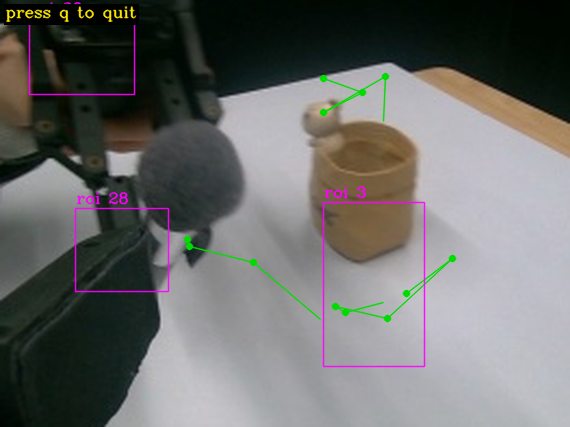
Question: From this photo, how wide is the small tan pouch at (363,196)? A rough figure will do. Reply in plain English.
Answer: Side to side, the width of the small tan pouch at (363,196) is about 8 centimeters.

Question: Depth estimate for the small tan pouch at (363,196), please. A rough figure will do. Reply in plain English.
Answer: From the lens, the small tan pouch at (363,196) is about 31 centimeters away.

